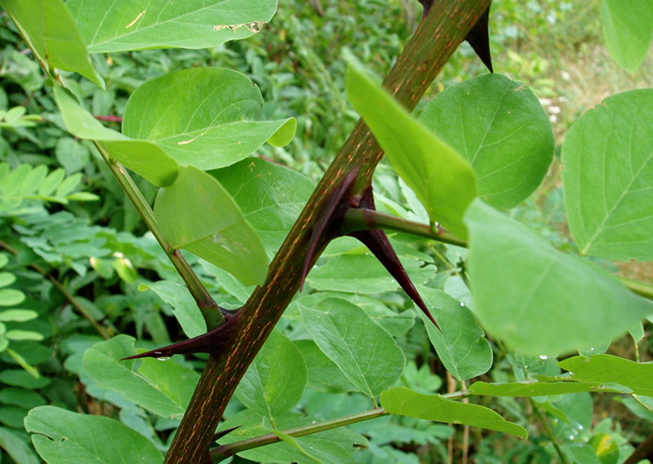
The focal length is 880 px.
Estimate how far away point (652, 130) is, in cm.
17.5
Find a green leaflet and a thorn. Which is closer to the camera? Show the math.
Green leaflet: pixel (415, 152), depth ~ 14.3 cm
Thorn: pixel (388, 257), depth ~ 17.8 cm
Compare the depths: 14.3 < 17.8
Closer: green leaflet
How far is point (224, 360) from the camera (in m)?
0.188
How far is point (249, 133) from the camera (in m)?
0.189
